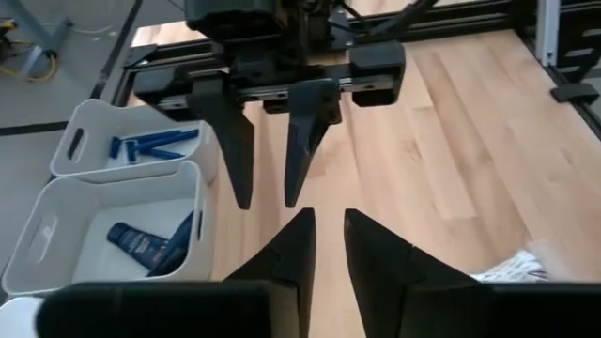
The true length of the dark blue tube at (x=143, y=244), not its pixel size, is 0.077 meters.
Width-wise, the dark blue tube at (x=143, y=244) comes in at 0.032 meters.
From the lens, the dark blue tube at (x=143, y=244) is about 0.375 meters away.
The white bin at (x=66, y=254) sits 0.374 meters from the camera.
